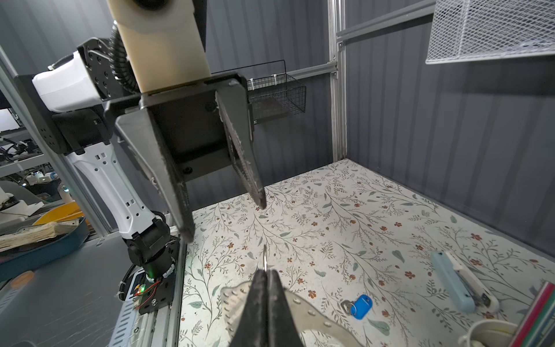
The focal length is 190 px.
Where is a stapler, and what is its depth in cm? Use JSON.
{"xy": [471, 295], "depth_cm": 32.4}
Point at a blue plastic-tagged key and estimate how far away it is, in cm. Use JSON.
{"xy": [361, 307], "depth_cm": 35.7}
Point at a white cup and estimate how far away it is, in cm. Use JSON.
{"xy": [492, 331], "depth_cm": 22.3}
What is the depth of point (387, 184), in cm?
66.4
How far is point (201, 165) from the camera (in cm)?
16.5
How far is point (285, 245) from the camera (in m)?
0.520
